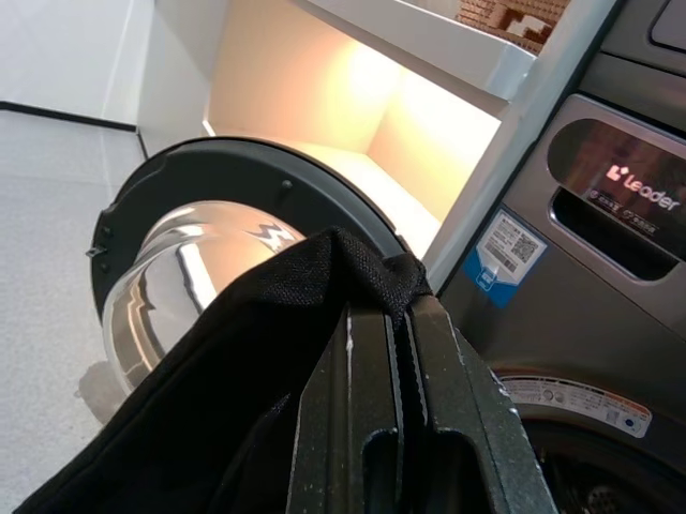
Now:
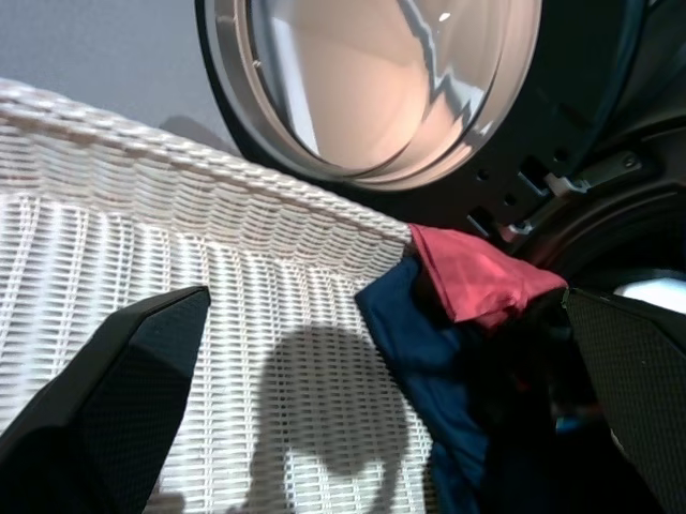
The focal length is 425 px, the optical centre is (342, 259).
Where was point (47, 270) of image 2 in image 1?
out of view
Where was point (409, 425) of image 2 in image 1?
out of view
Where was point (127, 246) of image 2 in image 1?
out of view
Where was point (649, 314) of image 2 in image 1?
on the gripper
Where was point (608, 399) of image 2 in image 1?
on the gripper
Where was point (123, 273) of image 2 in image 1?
out of view
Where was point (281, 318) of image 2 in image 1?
out of view
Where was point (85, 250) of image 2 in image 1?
out of view
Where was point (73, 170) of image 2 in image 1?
out of view
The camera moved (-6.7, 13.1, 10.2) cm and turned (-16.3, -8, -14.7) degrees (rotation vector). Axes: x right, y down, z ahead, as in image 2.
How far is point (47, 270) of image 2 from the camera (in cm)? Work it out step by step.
Same point in image 1: out of view, so can't triangulate
Depth by eye ≈ 23.4 cm
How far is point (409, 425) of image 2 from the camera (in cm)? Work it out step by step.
Same point in image 1: out of view, so can't triangulate
Depth by eye ≈ 33.7 cm
